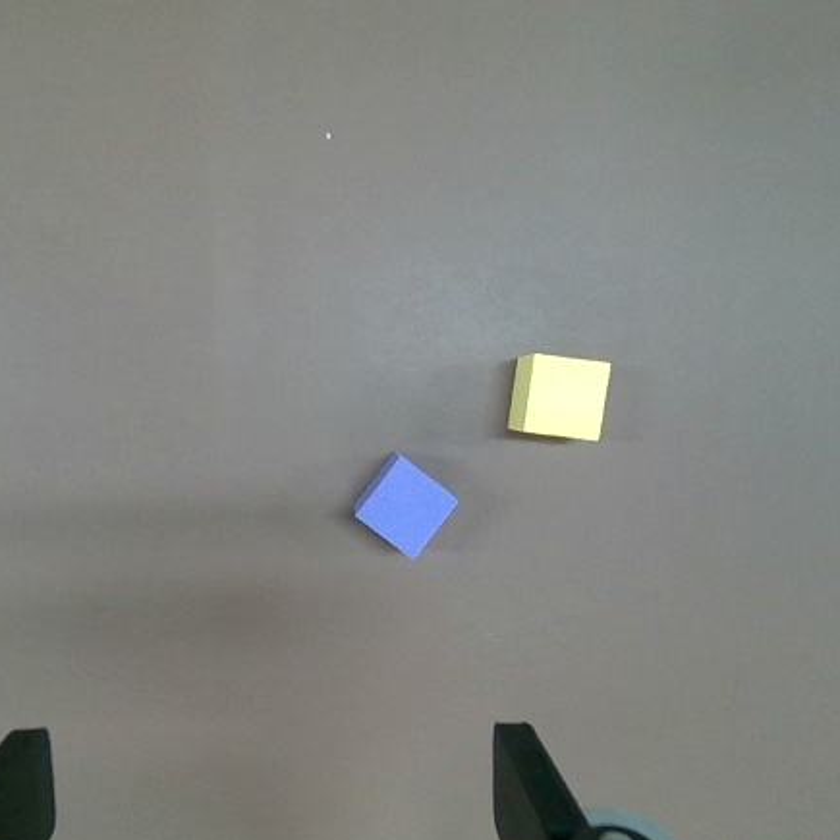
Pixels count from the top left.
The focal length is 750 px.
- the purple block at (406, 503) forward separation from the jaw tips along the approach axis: 43.1 centimetres
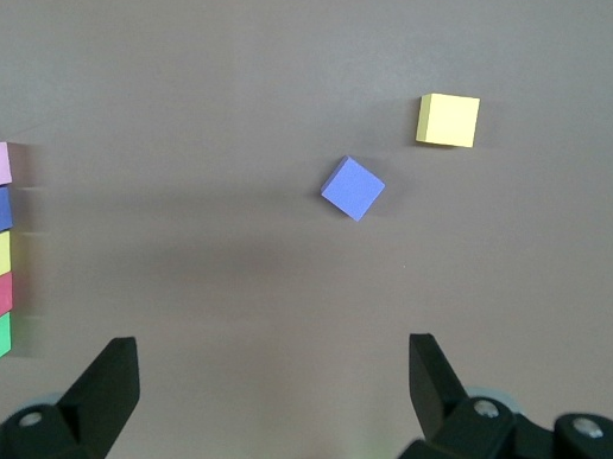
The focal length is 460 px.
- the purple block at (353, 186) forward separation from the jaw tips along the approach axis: 42.9 centimetres
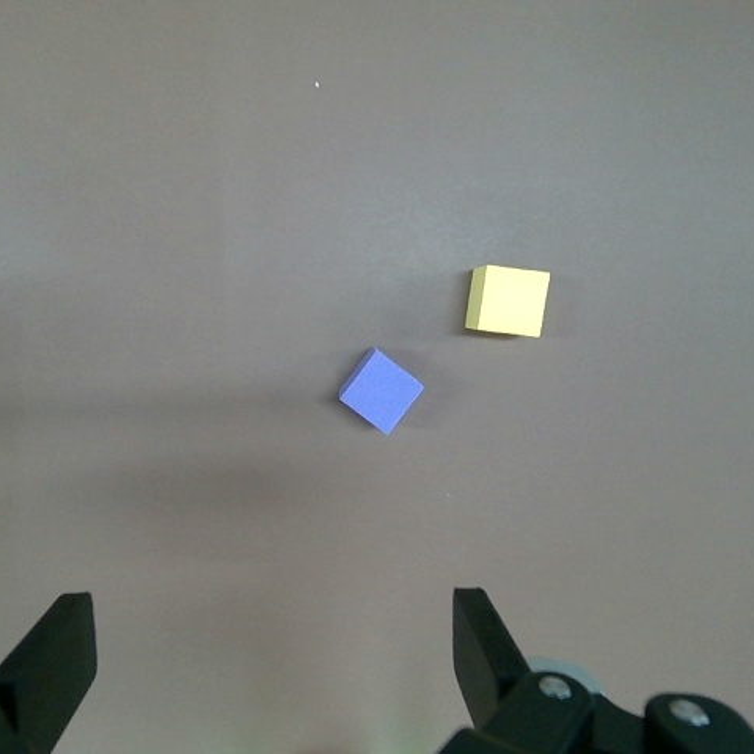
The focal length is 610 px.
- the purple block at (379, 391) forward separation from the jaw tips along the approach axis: 42.9 centimetres
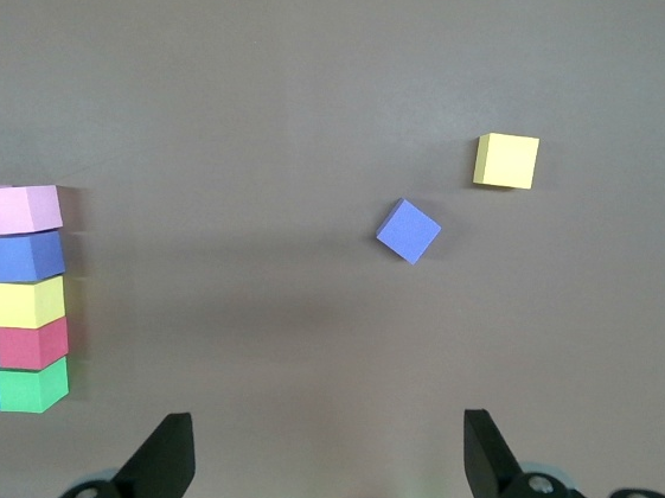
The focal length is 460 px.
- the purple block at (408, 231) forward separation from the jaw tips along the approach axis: 42.4 centimetres
